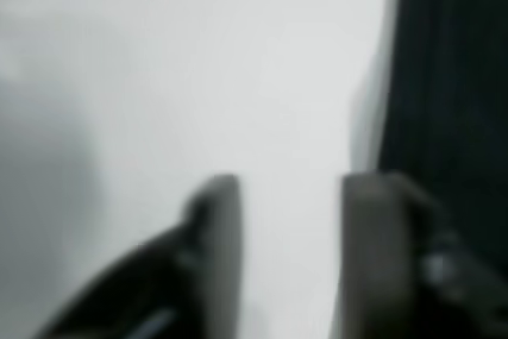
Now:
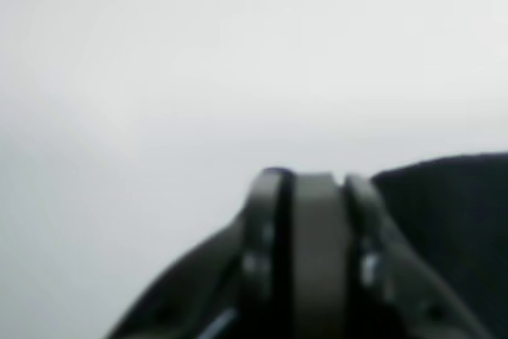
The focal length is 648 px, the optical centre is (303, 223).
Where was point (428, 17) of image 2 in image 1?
out of view
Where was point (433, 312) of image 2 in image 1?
on the gripper
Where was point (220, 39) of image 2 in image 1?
out of view
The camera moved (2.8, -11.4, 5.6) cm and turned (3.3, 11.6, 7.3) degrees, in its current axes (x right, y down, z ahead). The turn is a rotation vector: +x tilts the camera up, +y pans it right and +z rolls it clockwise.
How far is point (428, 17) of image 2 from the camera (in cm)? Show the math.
In image 1: out of view, so can't triangulate
Estimated depth ≈ 19.5 cm
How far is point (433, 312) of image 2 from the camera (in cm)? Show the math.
In image 1: it moves with the camera, so can't triangulate
Estimated depth ≈ 8.5 cm
